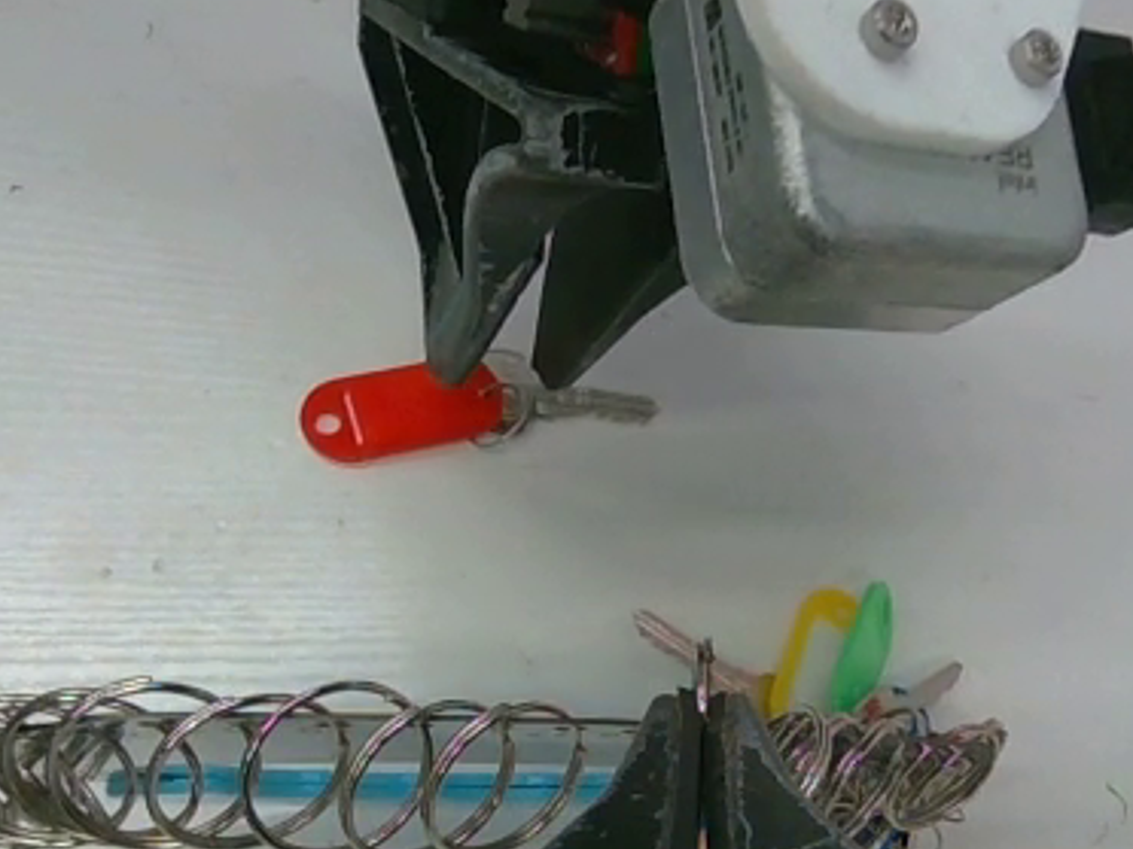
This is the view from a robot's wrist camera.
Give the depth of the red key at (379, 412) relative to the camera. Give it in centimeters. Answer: 27.9 cm
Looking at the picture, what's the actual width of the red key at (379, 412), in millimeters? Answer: 20 mm
